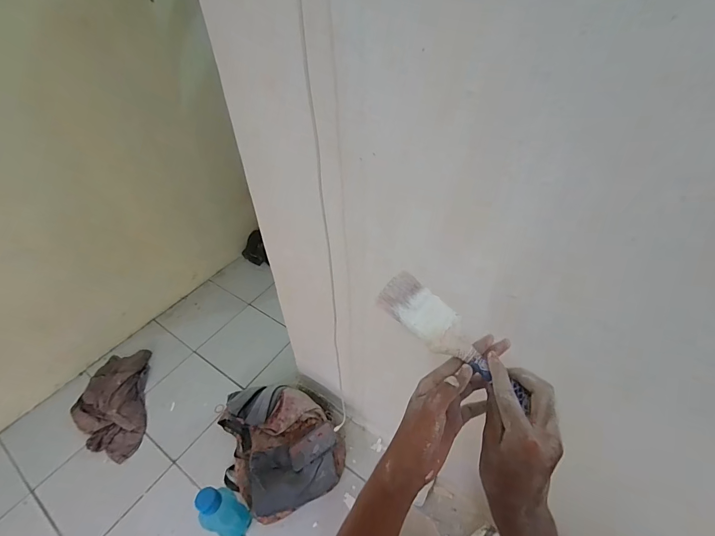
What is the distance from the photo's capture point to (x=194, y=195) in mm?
1610

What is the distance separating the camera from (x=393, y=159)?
0.472 m

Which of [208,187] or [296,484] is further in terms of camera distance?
[208,187]

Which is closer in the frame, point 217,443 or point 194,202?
point 217,443

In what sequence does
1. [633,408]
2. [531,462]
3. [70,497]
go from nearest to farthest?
[531,462] < [633,408] < [70,497]

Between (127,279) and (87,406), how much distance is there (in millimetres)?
488

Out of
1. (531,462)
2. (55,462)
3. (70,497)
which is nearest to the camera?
(531,462)

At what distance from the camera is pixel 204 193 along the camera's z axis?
5.420 ft

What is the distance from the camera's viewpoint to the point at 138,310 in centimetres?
150.3

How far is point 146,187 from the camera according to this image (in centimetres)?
138.5

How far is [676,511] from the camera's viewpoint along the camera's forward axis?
32.73 inches

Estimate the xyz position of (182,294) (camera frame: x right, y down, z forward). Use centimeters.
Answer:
(-84.3, 12.9, 166.8)

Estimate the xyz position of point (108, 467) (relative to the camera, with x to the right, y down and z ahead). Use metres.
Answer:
(-0.837, 0.671, 1.164)

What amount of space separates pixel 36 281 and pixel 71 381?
1.868 ft

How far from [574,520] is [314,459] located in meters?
0.738

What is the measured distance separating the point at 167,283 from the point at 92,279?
13.66 inches

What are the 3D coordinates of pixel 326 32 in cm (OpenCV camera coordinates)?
(-3.8, -29.1, 42.6)

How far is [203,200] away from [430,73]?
152.4cm

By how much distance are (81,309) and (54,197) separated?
44.1 cm

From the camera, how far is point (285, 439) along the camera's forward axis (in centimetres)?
114.0

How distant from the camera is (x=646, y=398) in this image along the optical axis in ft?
3.033

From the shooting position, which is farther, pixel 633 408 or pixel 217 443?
pixel 217 443

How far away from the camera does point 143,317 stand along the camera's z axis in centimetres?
153.8
